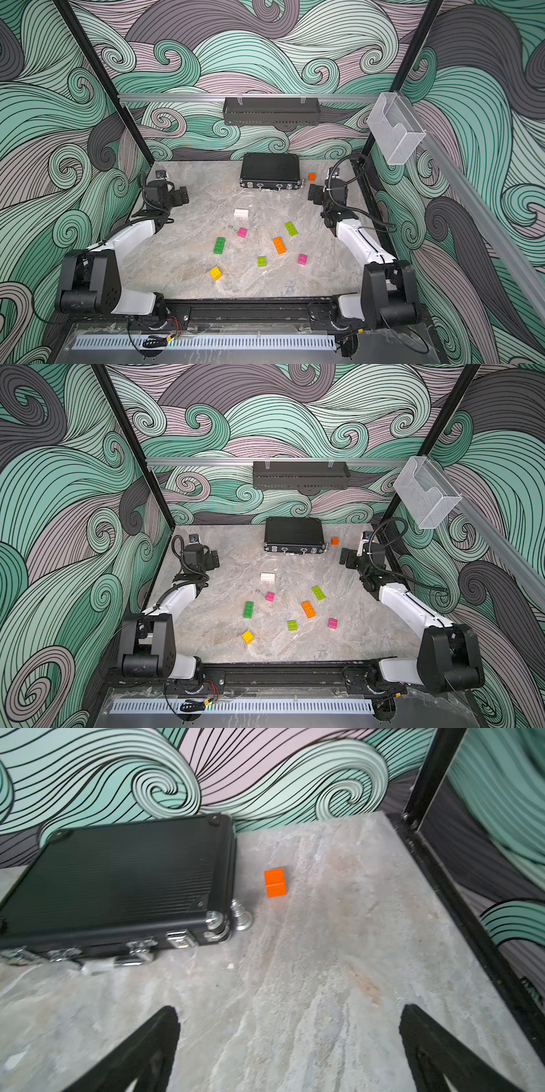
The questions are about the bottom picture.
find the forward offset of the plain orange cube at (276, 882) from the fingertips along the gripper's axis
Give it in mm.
around 245 millimeters
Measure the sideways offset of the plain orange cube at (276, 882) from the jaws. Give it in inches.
left by 0.7 inches
